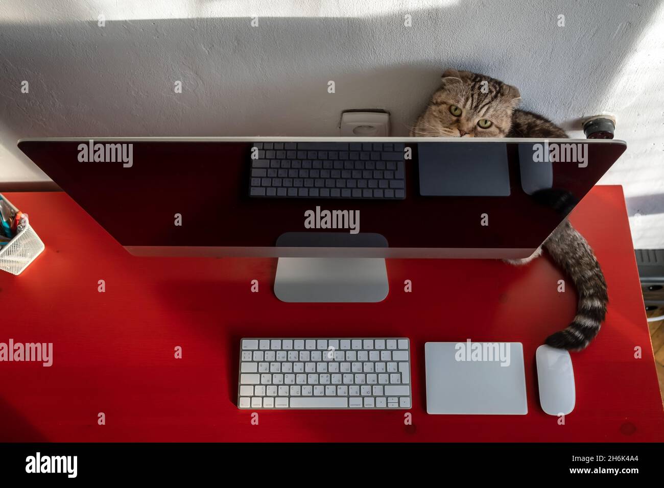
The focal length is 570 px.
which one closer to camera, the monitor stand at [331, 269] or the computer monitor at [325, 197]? Should be the computer monitor.
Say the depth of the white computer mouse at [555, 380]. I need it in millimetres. 869 millimetres or so.
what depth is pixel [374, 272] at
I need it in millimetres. Roughly 939 millimetres from the viewpoint.
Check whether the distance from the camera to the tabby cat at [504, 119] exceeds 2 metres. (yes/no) no
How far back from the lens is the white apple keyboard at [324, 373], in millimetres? 873 millimetres, roughly.
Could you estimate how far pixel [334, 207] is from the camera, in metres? Looks like 0.777 metres.
